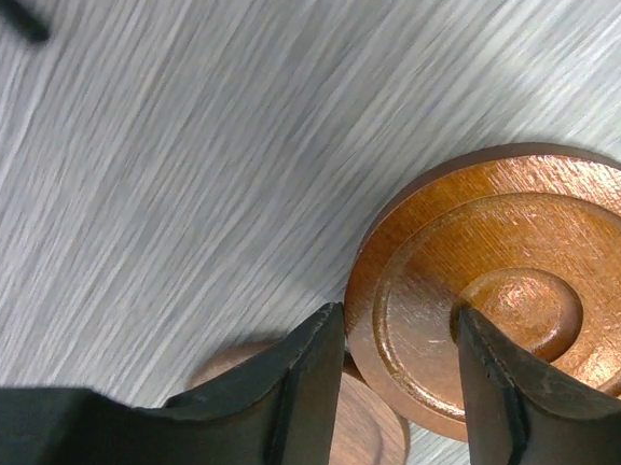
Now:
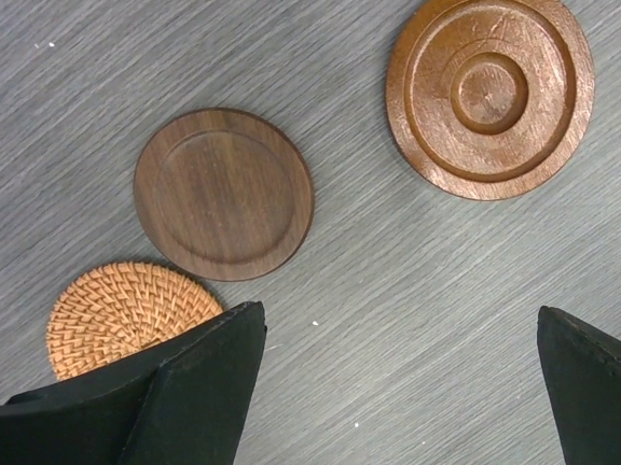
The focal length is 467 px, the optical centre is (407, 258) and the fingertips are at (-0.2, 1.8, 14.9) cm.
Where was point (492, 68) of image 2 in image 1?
[533, 280]
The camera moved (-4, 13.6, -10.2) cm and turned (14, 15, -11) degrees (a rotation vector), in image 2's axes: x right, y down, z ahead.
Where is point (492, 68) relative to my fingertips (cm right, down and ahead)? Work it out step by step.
Match in image 1: (533, 280)
Lens distortion: small
Corrected for the turn = (533, 280) rotated by (-14, -15, 11) degrees = (393, 408)
Parallax in y = 408 − 68 = 340 px
Pixels from centre = 408 − 258 = 150 px
Depth = (focal length × move down − pixels from centre × move ahead) ÷ parallax = (467 × 13.6 − 150 × (-10.2)) ÷ 340 = (6351.2 − (-1530)) ÷ 340 = 7881.2 ÷ 340 = 23.2 cm
Right of the camera = (x − centre x) × depth ÷ focal length = (492 − 407) × 23.2 ÷ 467 = 4.2 cm
Down from the camera = (y − centre y) × depth ÷ focal length = (68 − 258) × 23.2 ÷ 467 = -9.4 cm
Offset = (right, down, depth) − fingertips = (4.2, -9.4, 23.2) − (-0.2, 1.8, 14.9) = (4.4, -11.2, 8.3) cm
Is that point where the fingertips would close? no
